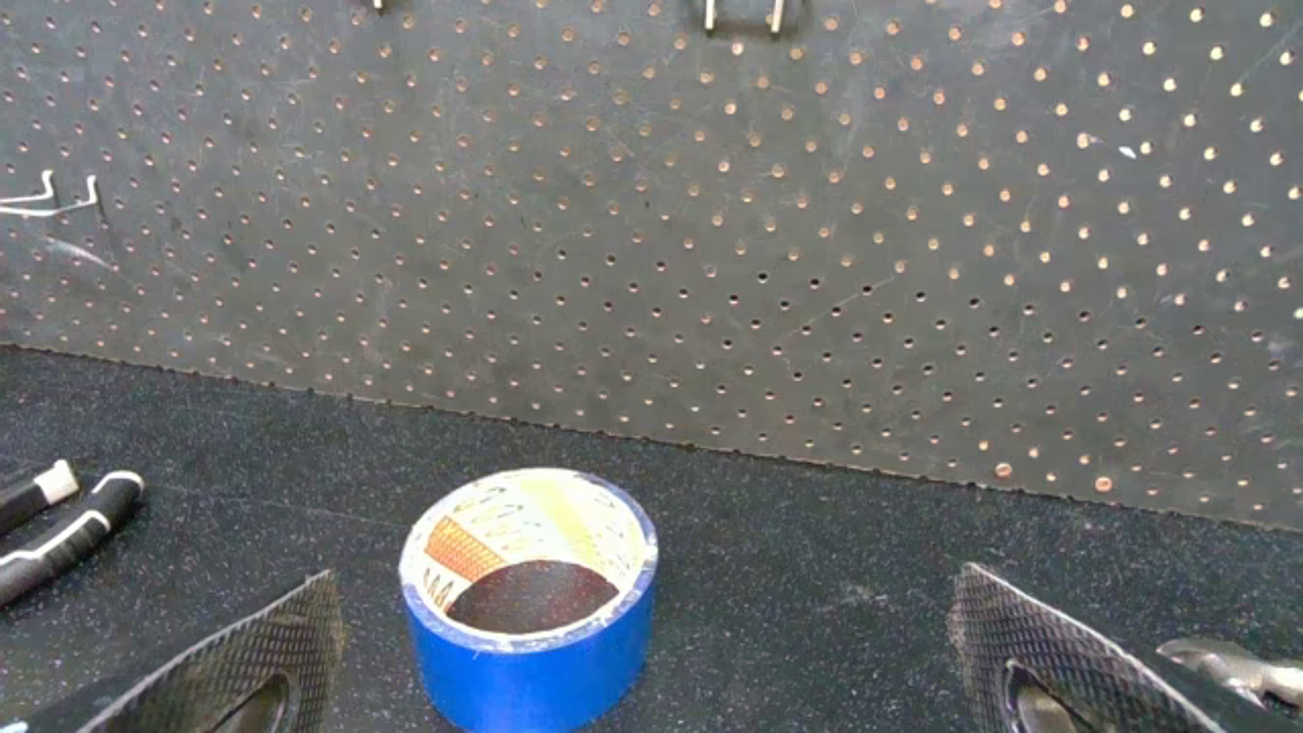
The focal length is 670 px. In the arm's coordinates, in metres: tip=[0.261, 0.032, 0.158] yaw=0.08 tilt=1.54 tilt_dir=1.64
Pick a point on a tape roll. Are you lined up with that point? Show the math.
Tape roll: pixel (534, 601)
Where the gripper would land, going straight down: below the image
Offset right in the image ≈ -0.039 m
Offset up in the image ≈ 0.121 m
Image right, in the arm's axes = (cos(yaw), sin(yaw)) = (cos(0.08), sin(0.08)) = (0.997, 0.080)
Image up, in the arm's axes = (-sin(yaw), cos(yaw)) = (-0.080, 0.997)
Move = offset right × image right + offset up × image up = -0.039 × (0.997, 0.080) + 0.121 × (-0.080, 0.997) = (-0.049, 0.118) m
Target = tip + move = (0.261, 0.032) + (-0.049, 0.118) = (0.212, 0.150) m
Length of the move = √((-0.049)² + 0.118²) = 0.128 m
Lined up (within 0.02 m)? 0.128 ≥ 0.02, so no
